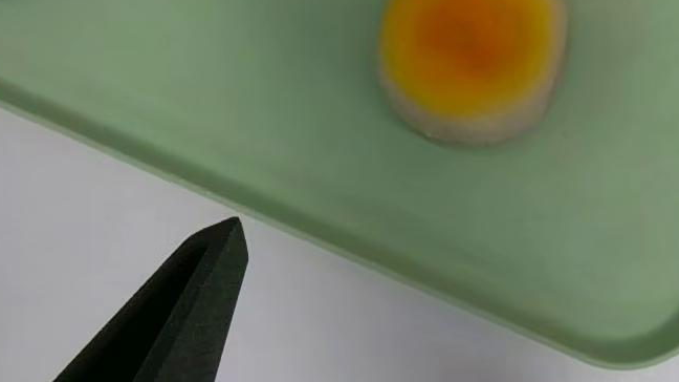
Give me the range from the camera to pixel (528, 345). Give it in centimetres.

Approximately 25.3 centimetres.

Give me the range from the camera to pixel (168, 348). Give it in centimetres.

Approximately 8.9 centimetres.

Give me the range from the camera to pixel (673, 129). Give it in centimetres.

Approximately 23.4 centimetres.

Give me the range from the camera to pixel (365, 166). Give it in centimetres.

Approximately 26.2 centimetres.

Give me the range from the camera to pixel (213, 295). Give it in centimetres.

Approximately 10.6 centimetres.

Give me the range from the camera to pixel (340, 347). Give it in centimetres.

Approximately 27.1 centimetres.

